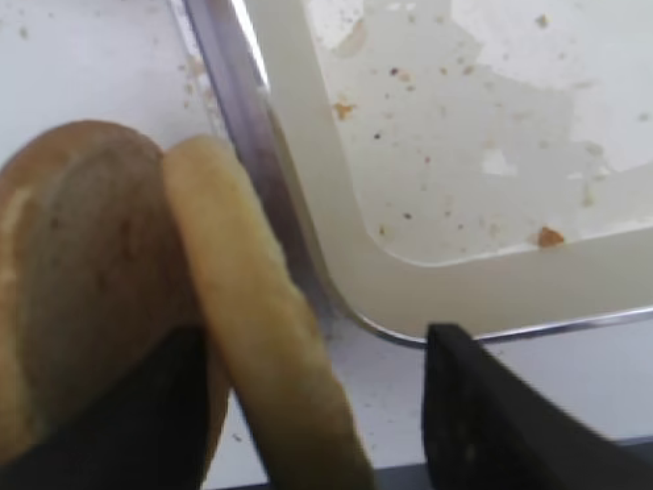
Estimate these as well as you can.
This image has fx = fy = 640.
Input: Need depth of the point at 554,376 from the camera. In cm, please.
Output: 19.3 cm
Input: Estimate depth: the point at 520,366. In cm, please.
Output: 19.3 cm
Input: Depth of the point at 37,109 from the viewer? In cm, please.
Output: 17.2 cm
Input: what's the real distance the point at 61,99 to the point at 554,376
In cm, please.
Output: 16.0 cm
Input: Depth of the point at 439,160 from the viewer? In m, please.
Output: 0.166 m
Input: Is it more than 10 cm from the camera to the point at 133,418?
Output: no
